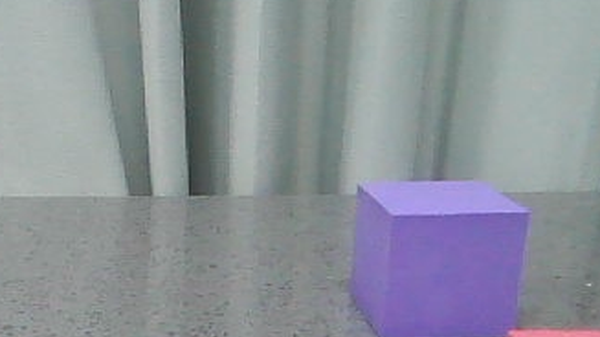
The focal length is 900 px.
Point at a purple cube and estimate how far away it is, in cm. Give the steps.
Pixel: (439, 242)
Endpoints: (355, 260), (523, 260)
Size in pixels = 523 - 355 = 168 px
Physical size ~ 7.8 cm
Distance from the camera = focal length * physical size / size in pixels = 900 * 7.8 / 168 = 41.8 cm
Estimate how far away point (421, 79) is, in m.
0.652
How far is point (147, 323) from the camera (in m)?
0.428
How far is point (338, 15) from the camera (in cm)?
66.0
